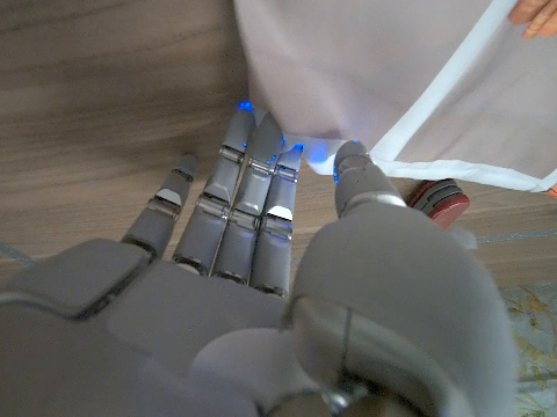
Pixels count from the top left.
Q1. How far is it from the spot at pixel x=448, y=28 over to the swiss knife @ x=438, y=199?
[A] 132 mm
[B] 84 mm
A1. A

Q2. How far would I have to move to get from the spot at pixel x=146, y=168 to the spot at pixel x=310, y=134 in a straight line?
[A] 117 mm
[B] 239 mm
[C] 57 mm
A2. A

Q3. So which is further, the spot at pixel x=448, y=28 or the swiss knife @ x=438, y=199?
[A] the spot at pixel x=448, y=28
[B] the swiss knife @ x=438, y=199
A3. B

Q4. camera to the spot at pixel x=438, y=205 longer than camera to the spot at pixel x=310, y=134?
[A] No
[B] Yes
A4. B

